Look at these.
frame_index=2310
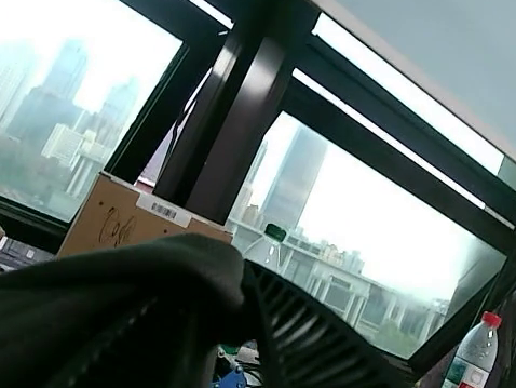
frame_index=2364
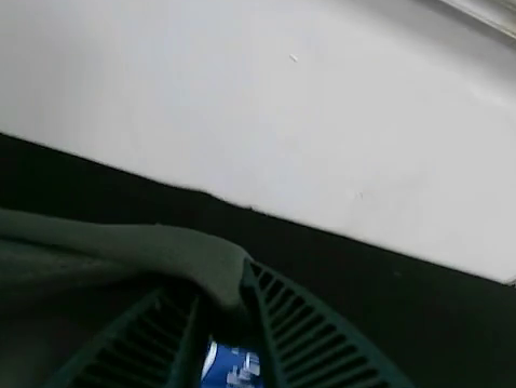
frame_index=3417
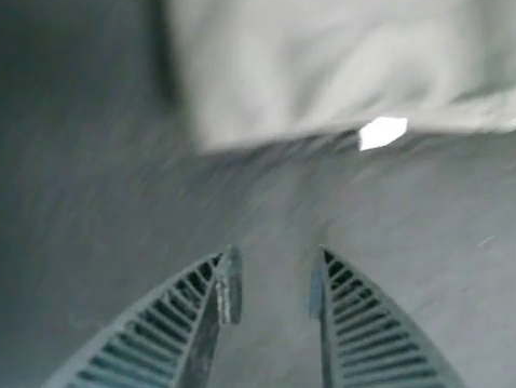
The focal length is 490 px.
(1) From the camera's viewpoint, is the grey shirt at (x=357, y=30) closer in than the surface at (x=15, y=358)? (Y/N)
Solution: Y
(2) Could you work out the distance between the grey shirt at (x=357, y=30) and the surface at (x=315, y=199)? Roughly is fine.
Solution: Just about 9 centimeters.
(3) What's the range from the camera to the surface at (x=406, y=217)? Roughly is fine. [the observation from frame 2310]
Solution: It's 107 centimeters away.
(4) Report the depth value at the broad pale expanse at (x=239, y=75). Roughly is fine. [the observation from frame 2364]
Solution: That's 37 centimeters.
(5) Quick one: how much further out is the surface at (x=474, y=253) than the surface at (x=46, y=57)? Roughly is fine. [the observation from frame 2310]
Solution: The surface at (x=474, y=253) sits 36 centimeters further back.
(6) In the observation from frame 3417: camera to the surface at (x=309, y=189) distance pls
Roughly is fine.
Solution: 27 centimeters.
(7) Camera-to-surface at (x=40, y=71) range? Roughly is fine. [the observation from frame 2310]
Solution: I'd estimate 78 centimeters.
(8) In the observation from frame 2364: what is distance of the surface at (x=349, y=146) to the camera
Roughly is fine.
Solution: I'd say 43 centimeters.
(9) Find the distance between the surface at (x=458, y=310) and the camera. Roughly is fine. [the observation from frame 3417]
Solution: Approximately 28 centimeters.
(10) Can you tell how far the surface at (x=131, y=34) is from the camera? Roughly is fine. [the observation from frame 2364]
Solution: 34 centimeters from the camera.
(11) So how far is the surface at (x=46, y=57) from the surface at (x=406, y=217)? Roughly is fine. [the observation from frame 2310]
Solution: Just about 77 centimeters.
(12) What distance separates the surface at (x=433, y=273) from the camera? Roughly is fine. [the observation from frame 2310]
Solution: Estimated at 111 centimeters.
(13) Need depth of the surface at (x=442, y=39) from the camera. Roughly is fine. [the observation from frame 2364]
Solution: It's roughly 35 centimeters from the lens.
